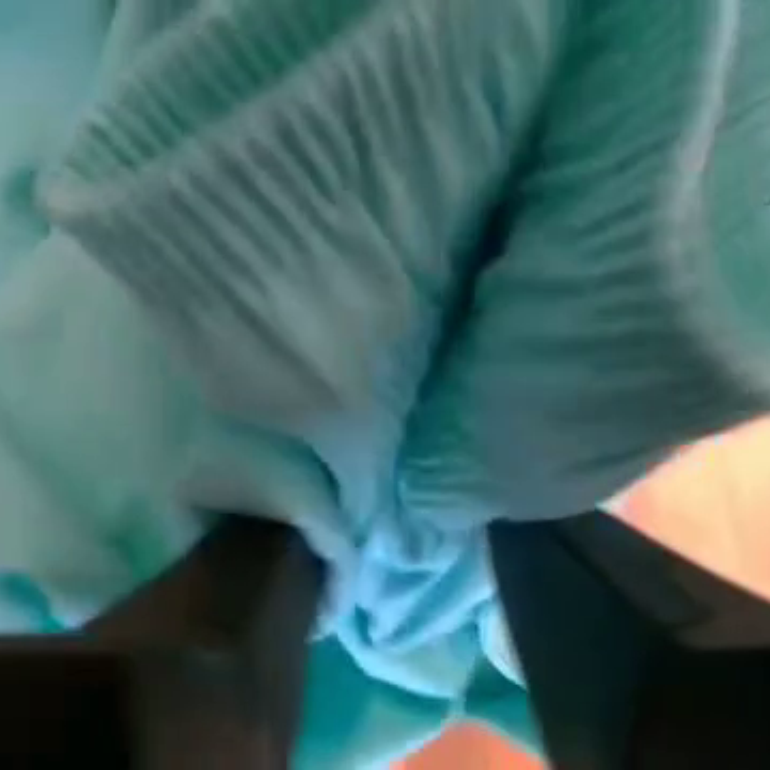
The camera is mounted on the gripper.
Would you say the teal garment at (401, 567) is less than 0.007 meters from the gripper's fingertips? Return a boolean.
false
